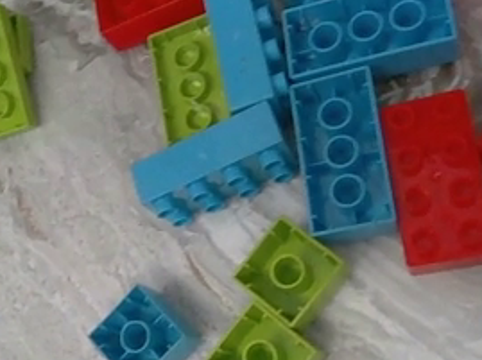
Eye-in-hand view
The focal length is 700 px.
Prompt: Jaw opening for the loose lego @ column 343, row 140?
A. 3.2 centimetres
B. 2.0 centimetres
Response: A

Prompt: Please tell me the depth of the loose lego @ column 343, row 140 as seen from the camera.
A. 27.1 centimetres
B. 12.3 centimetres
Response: A

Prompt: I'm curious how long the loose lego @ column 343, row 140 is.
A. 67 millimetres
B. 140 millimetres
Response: A

